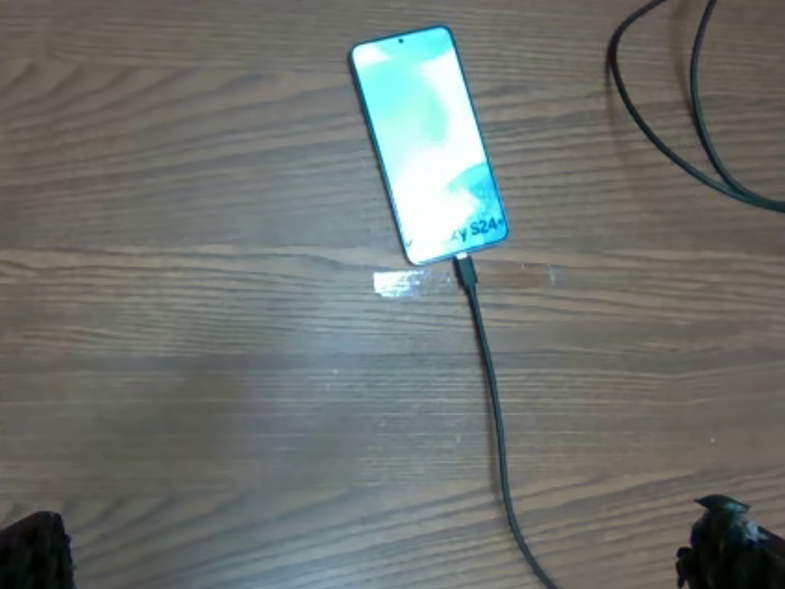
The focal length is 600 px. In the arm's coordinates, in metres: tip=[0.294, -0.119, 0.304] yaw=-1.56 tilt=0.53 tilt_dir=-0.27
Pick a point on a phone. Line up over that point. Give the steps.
Phone: pixel (411, 86)
Going straight down, the gripper lands at: (285, 406)
Error right in the image ~ 0.081 m
Error up in the image ~ 0.220 m
Image right, in the arm's axes = (cos(yaw), sin(yaw)) = (cos(-1.56), sin(-1.56)) = (0.011, -1.000)
Image up, in the arm's axes = (-sin(yaw), cos(yaw)) = (1.000, 0.011)
Move = error right * image right + error up * image up = 0.081 * (0.011, -1.000) + 0.220 * (1.000, 0.011) = (0.221, -0.079) m
Goal = tip + move = (0.294, -0.119) + (0.221, -0.079) = (0.515, -0.198) m
Distance to move = sqrt(0.221**2 + (-0.079)**2) = 0.235 m
Already lined up (within 0.02 m)? 0.235 >= 0.02, so no
